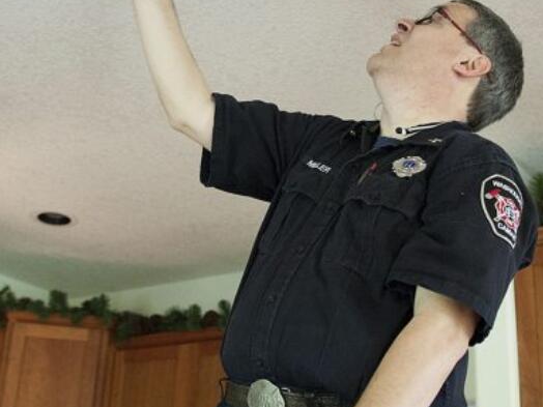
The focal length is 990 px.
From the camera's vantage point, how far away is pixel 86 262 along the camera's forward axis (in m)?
4.85

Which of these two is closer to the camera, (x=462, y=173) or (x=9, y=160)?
(x=462, y=173)

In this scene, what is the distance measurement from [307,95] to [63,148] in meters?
1.00

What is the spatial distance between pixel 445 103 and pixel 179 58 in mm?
443

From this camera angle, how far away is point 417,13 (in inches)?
105

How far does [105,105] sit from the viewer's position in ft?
10.7

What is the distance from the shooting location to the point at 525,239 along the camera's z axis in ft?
4.18

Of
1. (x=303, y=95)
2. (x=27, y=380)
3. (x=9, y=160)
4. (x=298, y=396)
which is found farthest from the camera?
(x=27, y=380)

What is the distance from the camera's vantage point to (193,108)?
5.21 feet

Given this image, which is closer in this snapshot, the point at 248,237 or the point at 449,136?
the point at 449,136

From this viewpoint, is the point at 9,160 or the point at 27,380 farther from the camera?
the point at 27,380

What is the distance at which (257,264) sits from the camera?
132 cm

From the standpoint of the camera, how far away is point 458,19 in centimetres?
160

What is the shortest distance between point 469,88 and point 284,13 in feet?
4.00

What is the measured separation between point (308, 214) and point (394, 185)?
13cm

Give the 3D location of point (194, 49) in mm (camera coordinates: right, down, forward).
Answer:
(-225, -449, 2896)

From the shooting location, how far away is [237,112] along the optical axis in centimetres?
156

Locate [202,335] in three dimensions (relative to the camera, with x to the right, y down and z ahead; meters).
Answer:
(-0.31, 0.59, 4.42)

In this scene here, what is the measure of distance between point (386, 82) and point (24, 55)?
5.70 ft

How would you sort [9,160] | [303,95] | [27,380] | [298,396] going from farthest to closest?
[27,380]
[9,160]
[303,95]
[298,396]

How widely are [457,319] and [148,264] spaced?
12.5ft

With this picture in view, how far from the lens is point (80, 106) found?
3.28 m

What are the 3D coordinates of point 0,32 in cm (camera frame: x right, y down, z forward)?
(-78, -49, 288)
